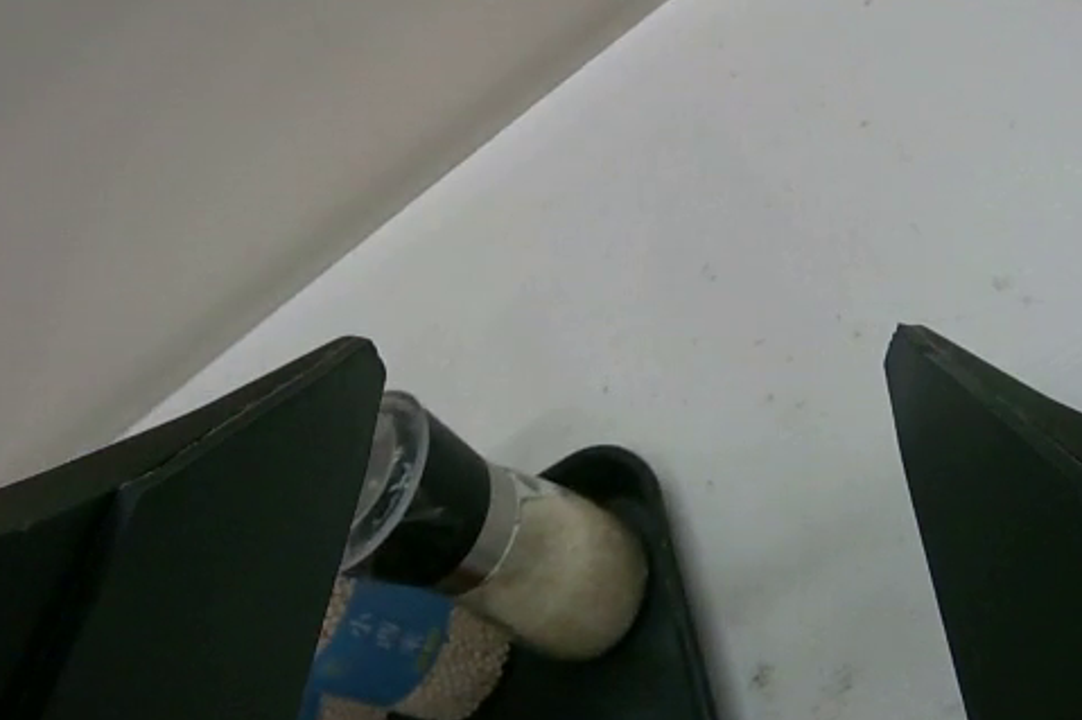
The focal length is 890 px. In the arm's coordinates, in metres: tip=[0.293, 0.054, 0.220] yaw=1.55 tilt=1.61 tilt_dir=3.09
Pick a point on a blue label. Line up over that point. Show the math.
Blue label: at (389, 639)
Going straight down, the gripper lands at: (1025, 661)
Gap right in the picture ≈ -0.212 m
Gap up in the picture ≈ 0.031 m
Picture right, in the arm's axes = (cos(yaw), sin(yaw)) = (cos(1.55), sin(1.55)) = (0.021, 1.000)
Picture up, in the arm's axes = (-sin(yaw), cos(yaw)) = (-1.000, 0.021)
Move = gap right · picture right + gap up · picture up = -0.212 · (0.021, 1.000) + 0.031 · (-1.000, 0.021) = (-0.035, -0.211) m
New position = tip + move = (0.293, 0.054) + (-0.035, -0.211) = (0.258, -0.157) m
Distance to move = √((-0.035)² + (-0.211)²) = 0.214 m
Lined up to begin with (within 0.02 m)? 0.214 ≥ 0.02, so no
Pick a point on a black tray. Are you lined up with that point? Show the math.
Black tray: at (635, 712)
Going straight down, the gripper lands at: (1025, 661)
Gap right in the picture ≈ -0.145 m
Gap up in the picture ≈ 0.009 m, ignoring height (the point only appears below the landing spot because of the viewpoint)
Picture right, in the arm's axes = (cos(yaw), sin(yaw)) = (cos(1.55), sin(1.55)) = (0.021, 1.000)
Picture up, in the arm's axes = (-sin(yaw), cos(yaw)) = (-1.000, 0.021)
Move = gap right · picture right + gap up · picture up = -0.145 · (0.021, 1.000) + 0.009 · (-1.000, 0.021) = (-0.012, -0.145) m
New position = tip + move = (0.293, 0.054) + (-0.012, -0.145) = (0.281, -0.091) m
Distance to move = √((-0.012)² + (-0.145)²) = 0.145 m
Lined up (within 0.02 m)? 0.145 ≥ 0.02, so no
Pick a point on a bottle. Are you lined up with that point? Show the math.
Bottle: at (504, 542)
Going straight down, the gripper lands at: (1025, 661)
Gap right in the picture ≈ -0.143 m
Gap up in the picture ≈ 0.046 m
Picture right, in the arm's axes = (cos(yaw), sin(yaw)) = (cos(1.55), sin(1.55)) = (0.021, 1.000)
Picture up, in the arm's axes = (-sin(yaw), cos(yaw)) = (-1.000, 0.021)
Move = gap right · picture right + gap up · picture up = -0.143 · (0.021, 1.000) + 0.046 · (-1.000, 0.021) = (-0.049, -0.142) m
New position = tip + move = (0.293, 0.054) + (-0.049, -0.142) = (0.244, -0.088) m
Distance to move = √((-0.049)² + (-0.142)²) = 0.150 m
Lined up (within 0.02 m)? 0.150 ≥ 0.02, so no
